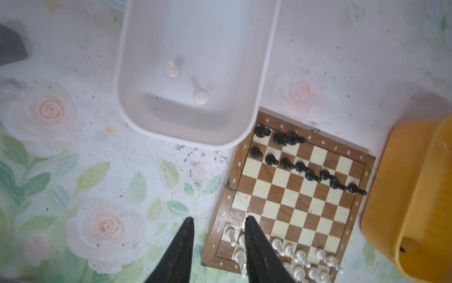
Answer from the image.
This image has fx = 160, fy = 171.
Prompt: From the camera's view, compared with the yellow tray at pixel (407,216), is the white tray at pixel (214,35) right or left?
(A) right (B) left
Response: B

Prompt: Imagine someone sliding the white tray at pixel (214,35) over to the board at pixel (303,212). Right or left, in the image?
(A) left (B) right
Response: B

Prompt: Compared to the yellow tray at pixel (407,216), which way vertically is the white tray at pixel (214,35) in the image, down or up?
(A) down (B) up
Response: B

